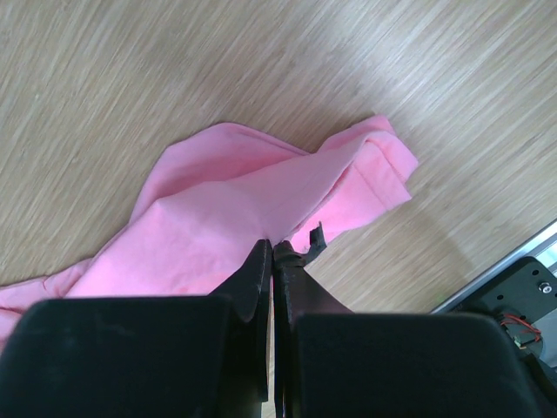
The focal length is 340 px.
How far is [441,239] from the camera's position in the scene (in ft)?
1.076

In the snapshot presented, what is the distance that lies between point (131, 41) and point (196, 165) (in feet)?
0.351

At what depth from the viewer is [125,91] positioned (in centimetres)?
27.8

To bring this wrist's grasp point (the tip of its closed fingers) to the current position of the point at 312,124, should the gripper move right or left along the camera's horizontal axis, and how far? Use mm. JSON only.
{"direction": "right", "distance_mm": 30}

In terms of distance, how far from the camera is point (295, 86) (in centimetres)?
27.3

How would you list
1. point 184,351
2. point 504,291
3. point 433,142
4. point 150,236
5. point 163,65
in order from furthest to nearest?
point 504,291 > point 150,236 > point 433,142 > point 163,65 > point 184,351

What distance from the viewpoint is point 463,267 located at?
341mm

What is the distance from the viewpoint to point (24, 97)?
0.281 metres

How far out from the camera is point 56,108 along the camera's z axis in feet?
0.933

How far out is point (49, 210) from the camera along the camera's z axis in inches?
12.75

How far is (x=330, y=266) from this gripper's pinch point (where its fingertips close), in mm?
204

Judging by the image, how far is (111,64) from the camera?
0.270m

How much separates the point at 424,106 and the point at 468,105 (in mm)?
36

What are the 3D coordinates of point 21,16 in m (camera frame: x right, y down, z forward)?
(-0.196, -0.146, 0.257)

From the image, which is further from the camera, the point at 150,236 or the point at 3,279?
the point at 3,279

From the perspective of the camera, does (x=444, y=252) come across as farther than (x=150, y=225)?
Yes

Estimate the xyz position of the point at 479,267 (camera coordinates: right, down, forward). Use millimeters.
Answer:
(202, 60, 340)

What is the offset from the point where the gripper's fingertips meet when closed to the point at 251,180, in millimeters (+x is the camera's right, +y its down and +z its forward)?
(-22, -42, 148)

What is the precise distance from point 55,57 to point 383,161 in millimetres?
277

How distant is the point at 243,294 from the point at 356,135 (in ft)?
0.723

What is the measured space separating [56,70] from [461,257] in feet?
1.311

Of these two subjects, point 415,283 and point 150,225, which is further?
point 415,283

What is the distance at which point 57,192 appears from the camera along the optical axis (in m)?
0.316

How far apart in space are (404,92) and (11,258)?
0.410 m

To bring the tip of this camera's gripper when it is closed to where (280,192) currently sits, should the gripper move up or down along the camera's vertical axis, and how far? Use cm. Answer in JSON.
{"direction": "up", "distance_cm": 3.2}

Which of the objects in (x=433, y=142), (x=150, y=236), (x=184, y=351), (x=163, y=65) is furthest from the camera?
(x=150, y=236)

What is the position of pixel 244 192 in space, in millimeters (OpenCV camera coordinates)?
(-31, -14, 298)
